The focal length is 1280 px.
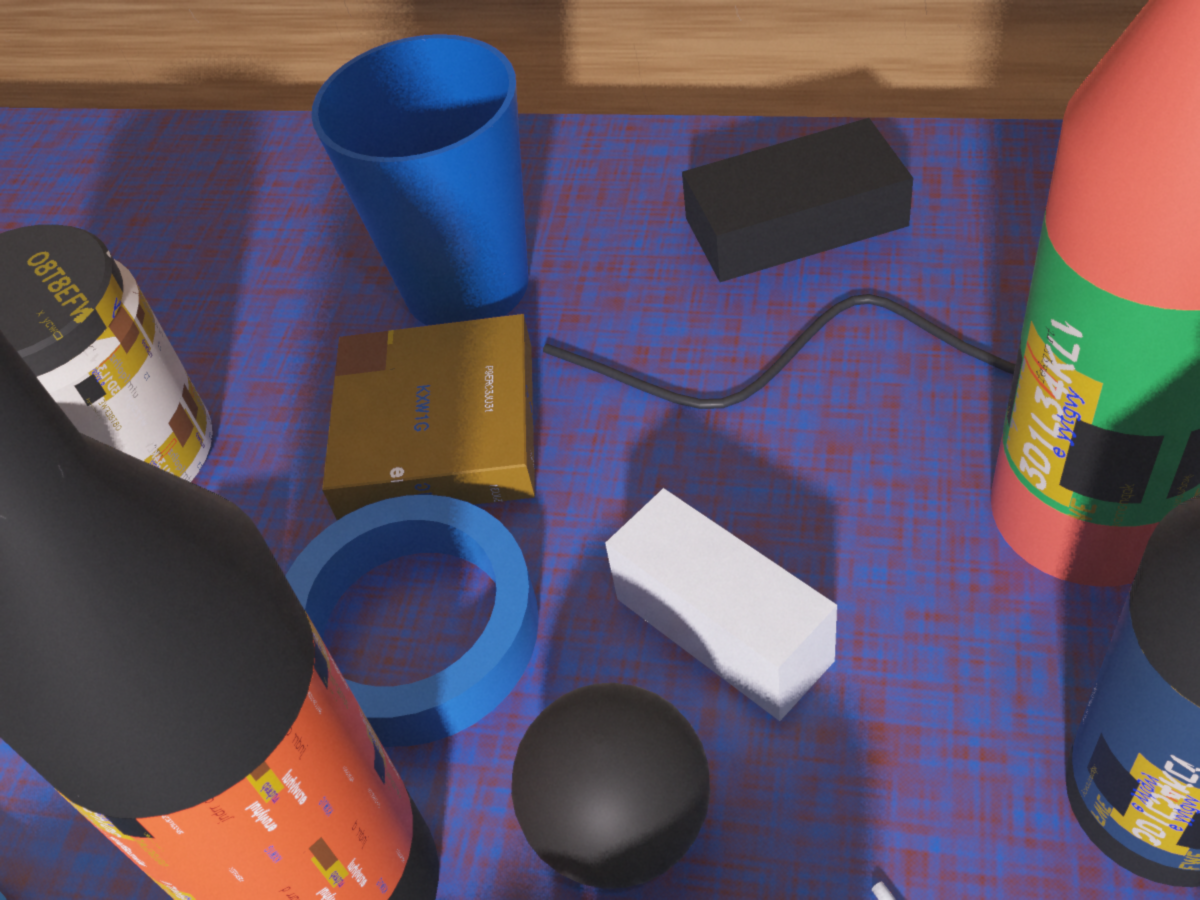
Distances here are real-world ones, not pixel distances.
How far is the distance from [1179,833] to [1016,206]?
33.7cm

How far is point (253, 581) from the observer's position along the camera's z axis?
0.303 metres

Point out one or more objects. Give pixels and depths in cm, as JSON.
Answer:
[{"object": "cup", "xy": [442, 195], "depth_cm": 54.3}]

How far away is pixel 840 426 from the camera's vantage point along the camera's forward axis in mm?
554

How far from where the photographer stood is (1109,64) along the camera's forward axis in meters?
0.360

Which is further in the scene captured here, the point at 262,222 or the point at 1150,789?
the point at 262,222

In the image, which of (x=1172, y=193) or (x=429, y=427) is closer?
(x=1172, y=193)

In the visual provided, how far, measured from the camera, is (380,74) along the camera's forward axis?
1.915 feet

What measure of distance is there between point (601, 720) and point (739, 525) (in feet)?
0.475

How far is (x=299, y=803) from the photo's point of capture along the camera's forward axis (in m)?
0.340

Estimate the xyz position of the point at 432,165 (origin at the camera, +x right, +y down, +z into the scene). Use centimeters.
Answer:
(-6.9, -11.8, 52.7)

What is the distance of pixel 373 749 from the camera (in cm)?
38.4

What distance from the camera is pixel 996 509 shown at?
20.06 inches

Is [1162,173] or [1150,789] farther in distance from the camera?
[1150,789]

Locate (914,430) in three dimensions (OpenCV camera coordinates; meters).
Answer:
(0.135, -0.008, 0.548)

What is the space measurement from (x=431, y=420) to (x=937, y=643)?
0.230 meters

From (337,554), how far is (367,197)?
0.155 metres

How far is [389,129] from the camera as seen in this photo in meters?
0.601
